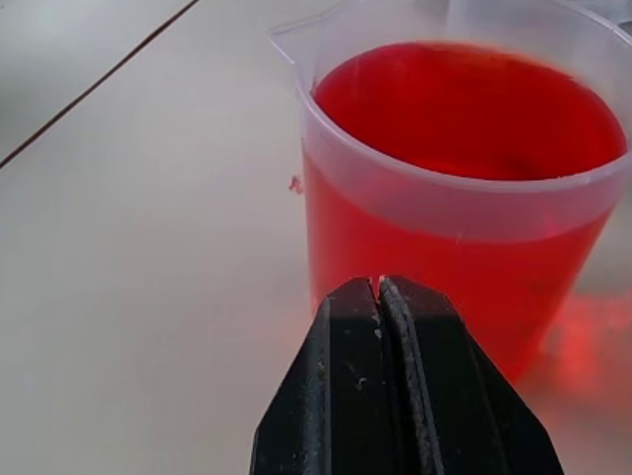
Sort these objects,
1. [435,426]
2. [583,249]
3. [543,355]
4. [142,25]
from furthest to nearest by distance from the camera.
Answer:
[142,25] → [543,355] → [583,249] → [435,426]

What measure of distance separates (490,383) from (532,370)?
0.153 m

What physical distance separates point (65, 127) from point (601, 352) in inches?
10.01

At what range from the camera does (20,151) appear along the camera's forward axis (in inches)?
11.10

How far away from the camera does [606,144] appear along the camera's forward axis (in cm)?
16.3

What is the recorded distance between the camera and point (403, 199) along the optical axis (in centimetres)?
13.3

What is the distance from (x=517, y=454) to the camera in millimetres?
60

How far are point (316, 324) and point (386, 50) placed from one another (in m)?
0.129

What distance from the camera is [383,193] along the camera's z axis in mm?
135

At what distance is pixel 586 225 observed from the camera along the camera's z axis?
0.144 meters

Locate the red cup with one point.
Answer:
[464,176]

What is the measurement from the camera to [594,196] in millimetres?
134

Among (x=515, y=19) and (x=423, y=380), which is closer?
(x=423, y=380)

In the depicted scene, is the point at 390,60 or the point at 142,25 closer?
the point at 390,60

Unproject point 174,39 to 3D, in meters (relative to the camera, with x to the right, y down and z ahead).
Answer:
(-0.080, -0.112, 0.348)

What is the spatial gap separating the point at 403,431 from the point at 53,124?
28.2cm

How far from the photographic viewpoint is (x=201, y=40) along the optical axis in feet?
1.143

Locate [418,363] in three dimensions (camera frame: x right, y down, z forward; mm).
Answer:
(11, 14, 67)
